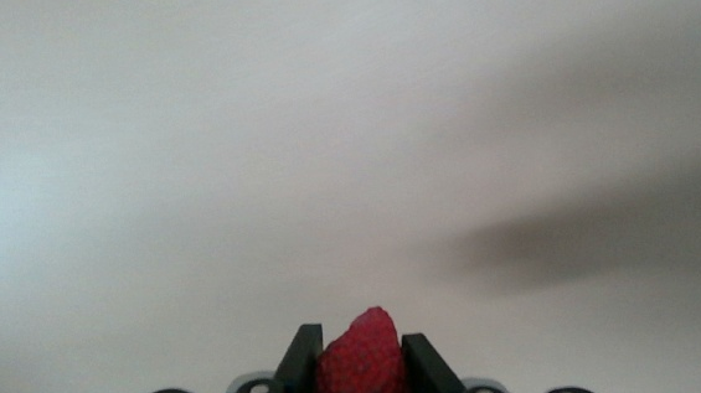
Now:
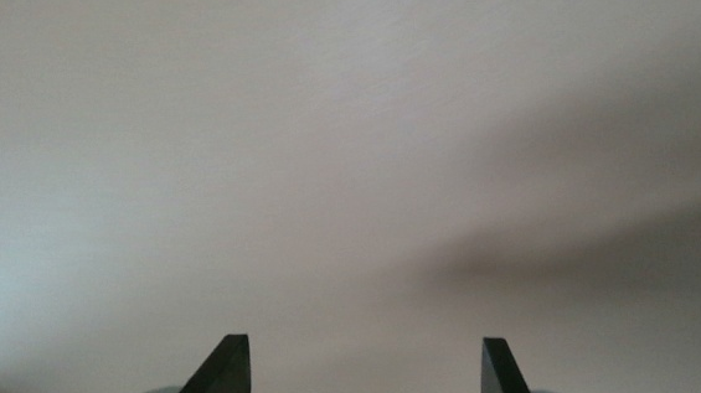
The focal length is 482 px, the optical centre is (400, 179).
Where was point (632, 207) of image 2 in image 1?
[467, 294]
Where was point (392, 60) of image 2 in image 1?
[274, 149]
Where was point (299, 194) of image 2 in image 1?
[199, 249]
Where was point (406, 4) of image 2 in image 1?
[284, 104]
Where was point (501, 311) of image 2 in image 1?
hidden
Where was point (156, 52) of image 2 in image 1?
[71, 113]
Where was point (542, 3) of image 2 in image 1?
[397, 120]
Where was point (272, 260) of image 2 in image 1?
[178, 300]
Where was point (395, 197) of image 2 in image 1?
[278, 262]
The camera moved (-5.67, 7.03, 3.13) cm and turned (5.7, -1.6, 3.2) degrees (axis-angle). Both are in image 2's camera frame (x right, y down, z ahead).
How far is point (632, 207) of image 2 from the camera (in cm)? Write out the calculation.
In image 1: (467, 294)
Lens distortion: small
Without the rotation = (467, 294) rotated by (-5.7, 1.6, -3.2) degrees = (491, 342)
Disparity in x = 491 − 632 = -141 px
Pixels from centre = 491 − 400 = 91 px
Depth = (focal length × move right − pixels from centre × move ahead) ÷ disparity = (482 × (-5.67) − 91 × 3.13) ÷ (-141) = (-2732.94 − 284.83) ÷ (-141) = -3017.77 ÷ (-141) = 21.4 cm
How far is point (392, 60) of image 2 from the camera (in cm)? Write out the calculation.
In image 1: (274, 149)
Lens distortion: small
Without the rotation = (274, 149) rotated by (-5.7, 1.6, -3.2) degrees = (288, 204)
Disparity in y = 204 − 60 = 144 px
Pixels from centre = 204 − 179 = 25 px
Depth = (focal length × move down − pixels from centre × move ahead) ÷ disparity = (482 × 7.03 − 25 × 3.13) ÷ 144 = (3388.46 − 78.25) ÷ 144 = 3310.21 ÷ 144 = 23.0 cm
